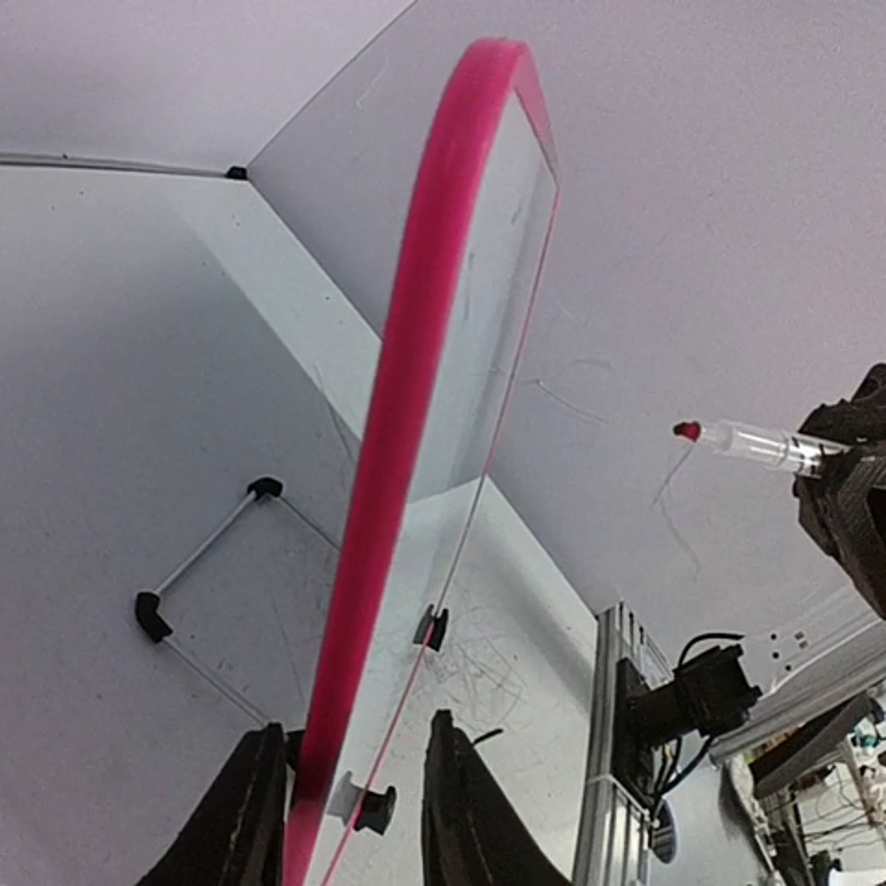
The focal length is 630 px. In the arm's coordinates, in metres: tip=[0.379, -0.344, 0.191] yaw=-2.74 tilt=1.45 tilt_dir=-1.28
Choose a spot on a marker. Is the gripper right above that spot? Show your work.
Marker: pixel (750, 442)
Where the gripper would land: (23, 867)
Error right in the image ≈ 0.042 m
Error up in the image ≈ 0.048 m
Image right, in the arm's axes = (cos(yaw), sin(yaw)) = (cos(-2.74), sin(-2.74)) = (-0.920, -0.391)
Image up, in the arm's axes = (-sin(yaw), cos(yaw)) = (0.391, -0.920)
Move = error right × image right + error up × image up = 0.042 × (-0.920, -0.391) + 0.048 × (0.391, -0.920) = (-0.020, -0.061) m
New position = tip + move = (0.379, -0.344) + (-0.020, -0.061) = (0.359, -0.405) m
Distance to move = √((-0.020)² + (-0.061)²) = 0.064 m
Lined up (within 0.02 m)? 0.064 ≥ 0.02, so no
